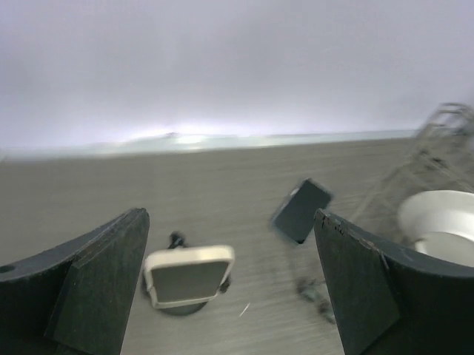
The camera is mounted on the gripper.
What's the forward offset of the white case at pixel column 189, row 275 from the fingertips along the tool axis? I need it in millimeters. 21 millimeters.
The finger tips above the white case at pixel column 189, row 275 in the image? Yes.
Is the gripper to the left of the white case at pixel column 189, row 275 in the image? No.
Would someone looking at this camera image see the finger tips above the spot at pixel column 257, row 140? No.
